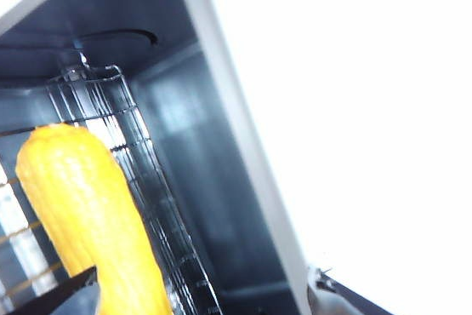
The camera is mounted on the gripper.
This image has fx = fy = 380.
Could you tell me how far to the left or right the rack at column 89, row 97 is from the fingers?
Lining my fingers up with the rack takes a sideways move of 10 cm to the left.

vertical offset of the rack from the tool axis in the gripper's own frame?
The vertical component of the rack's offset from the gripper axis, in the wrist image, is 4 cm up.

Depth reading at the rack?
From the lens, the rack is about 32 cm away.

